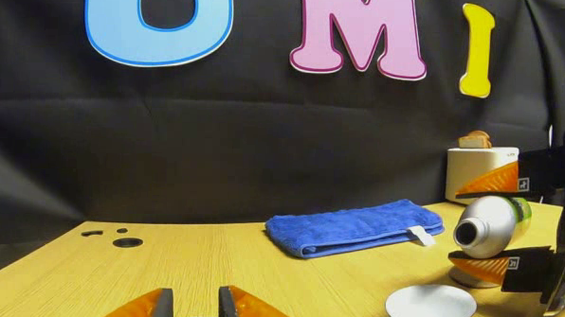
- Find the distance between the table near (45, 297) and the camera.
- 9.1 in
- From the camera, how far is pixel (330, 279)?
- 15.3 in
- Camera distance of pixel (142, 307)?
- 4.3 in
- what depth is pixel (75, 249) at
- 15.9 in
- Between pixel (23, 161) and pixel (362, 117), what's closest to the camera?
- pixel (23, 161)
